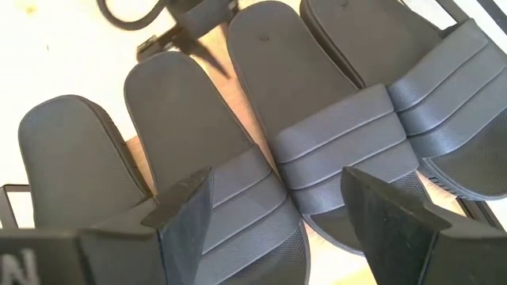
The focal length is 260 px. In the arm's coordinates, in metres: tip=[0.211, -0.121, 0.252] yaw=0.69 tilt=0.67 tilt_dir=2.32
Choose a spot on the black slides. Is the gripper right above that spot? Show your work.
Black slides: at (237, 135)
Going straight down, the gripper lands at: (274, 199)
Offset right in the image ~ -0.029 m
Offset up in the image ~ 0.050 m
Image right, in the arm's axes = (cos(yaw), sin(yaw)) = (cos(0.69), sin(0.69)) = (0.771, 0.637)
Image up, in the arm's axes = (-sin(yaw), cos(yaw)) = (-0.637, 0.771)
Move = offset right * image right + offset up * image up = -0.029 * (0.771, 0.637) + 0.050 * (-0.637, 0.771) = (-0.054, 0.020) m
Target = tip + move = (0.211, -0.121) + (-0.054, 0.020) = (0.157, -0.101) m
Length of the move = sqrt((-0.054)**2 + 0.020**2) = 0.058 m
Lined up (within 0.02 m)? 0.058 >= 0.02, so no
